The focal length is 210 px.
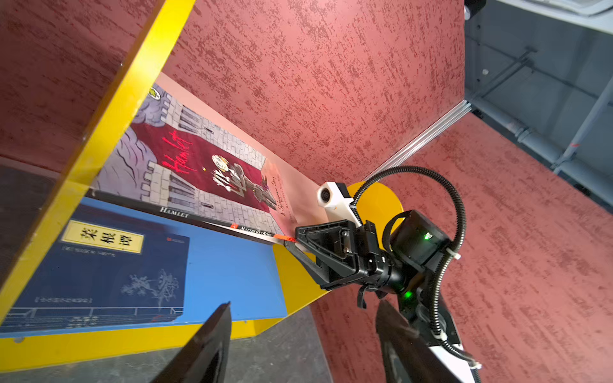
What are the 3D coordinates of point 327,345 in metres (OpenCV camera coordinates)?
(0.098, 0.600, 0.892)

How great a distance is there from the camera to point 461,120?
0.855 metres

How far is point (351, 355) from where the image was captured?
2.714 feet

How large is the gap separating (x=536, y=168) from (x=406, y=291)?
73.0 centimetres

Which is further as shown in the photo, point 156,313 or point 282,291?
point 282,291

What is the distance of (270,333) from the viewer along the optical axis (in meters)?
0.688

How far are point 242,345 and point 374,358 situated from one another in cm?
49.1

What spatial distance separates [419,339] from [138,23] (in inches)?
21.42

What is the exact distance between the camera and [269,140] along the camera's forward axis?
2.100 feet

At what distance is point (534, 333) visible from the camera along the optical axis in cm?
58.1

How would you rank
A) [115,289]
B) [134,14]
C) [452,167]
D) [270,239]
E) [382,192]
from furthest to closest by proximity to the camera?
[452,167], [382,192], [134,14], [115,289], [270,239]

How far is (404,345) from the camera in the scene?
69 mm

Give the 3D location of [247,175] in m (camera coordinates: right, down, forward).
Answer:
(-0.073, -0.018, 0.282)

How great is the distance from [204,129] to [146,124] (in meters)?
0.068

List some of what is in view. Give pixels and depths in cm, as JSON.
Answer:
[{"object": "navy book", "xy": [99, 265], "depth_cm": 30.4}, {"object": "pink-and-dark-red book", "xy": [199, 166], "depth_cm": 21.8}]

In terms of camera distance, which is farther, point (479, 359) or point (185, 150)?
point (479, 359)

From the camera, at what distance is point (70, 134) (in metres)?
0.461

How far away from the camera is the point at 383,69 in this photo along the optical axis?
0.594 m
